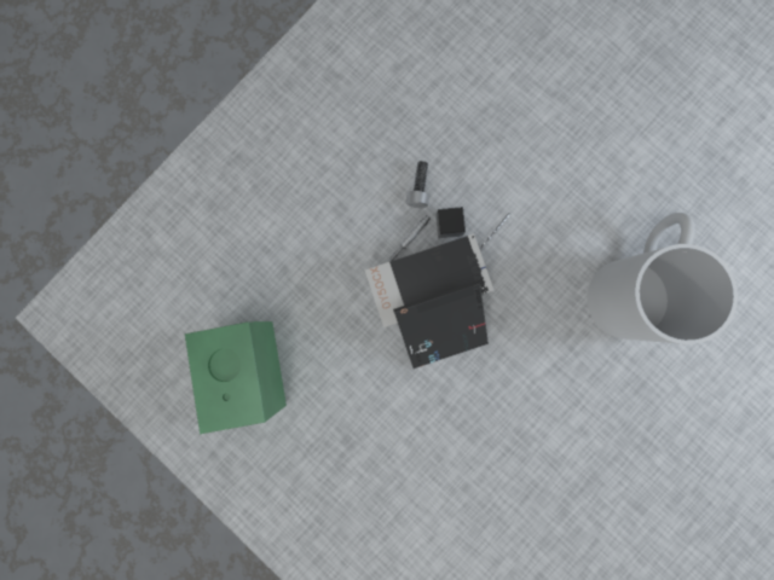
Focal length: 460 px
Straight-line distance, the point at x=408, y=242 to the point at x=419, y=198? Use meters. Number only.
0.044
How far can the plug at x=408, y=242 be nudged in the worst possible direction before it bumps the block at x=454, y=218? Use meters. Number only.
0.006
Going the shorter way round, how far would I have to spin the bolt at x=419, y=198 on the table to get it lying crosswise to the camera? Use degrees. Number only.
81
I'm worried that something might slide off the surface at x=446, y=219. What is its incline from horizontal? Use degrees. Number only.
0
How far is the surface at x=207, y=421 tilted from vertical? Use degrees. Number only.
90
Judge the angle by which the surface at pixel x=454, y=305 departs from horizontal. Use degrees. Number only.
47
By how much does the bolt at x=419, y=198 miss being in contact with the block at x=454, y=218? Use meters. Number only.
0.010
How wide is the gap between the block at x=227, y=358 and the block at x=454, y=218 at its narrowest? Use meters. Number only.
0.188
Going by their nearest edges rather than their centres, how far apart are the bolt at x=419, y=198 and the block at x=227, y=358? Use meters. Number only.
0.179
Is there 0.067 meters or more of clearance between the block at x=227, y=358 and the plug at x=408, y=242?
Yep
